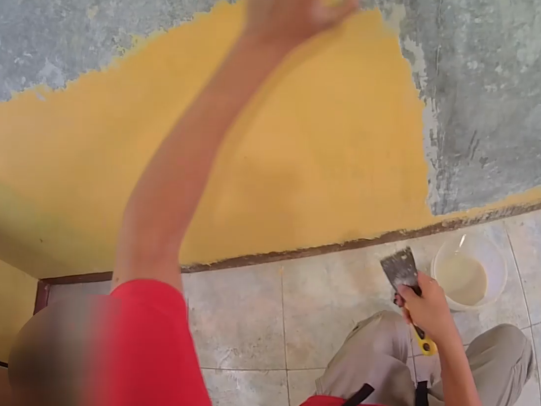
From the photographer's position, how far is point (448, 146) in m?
0.51

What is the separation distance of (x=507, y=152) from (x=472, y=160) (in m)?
0.09

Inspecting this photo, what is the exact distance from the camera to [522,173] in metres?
0.58

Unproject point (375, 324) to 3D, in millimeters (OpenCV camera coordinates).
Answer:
(255, 307, 683)

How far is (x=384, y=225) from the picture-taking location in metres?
0.83

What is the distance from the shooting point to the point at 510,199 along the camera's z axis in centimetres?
68.7

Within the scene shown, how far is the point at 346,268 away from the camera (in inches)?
37.22

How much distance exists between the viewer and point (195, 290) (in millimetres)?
1107

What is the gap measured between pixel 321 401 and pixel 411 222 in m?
0.55

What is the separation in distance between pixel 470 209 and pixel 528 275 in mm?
307

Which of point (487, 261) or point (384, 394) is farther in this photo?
point (487, 261)

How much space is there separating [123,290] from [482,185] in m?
0.78

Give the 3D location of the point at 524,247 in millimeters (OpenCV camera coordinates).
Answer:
(800, 143, 707)

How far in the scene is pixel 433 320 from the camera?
380 millimetres

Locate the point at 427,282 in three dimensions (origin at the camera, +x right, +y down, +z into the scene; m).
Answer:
(0.242, 0.126, 0.417)

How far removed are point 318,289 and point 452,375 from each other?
614 millimetres

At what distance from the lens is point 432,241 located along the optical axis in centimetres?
85.4

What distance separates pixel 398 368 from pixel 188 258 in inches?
30.04

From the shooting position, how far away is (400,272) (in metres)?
0.47
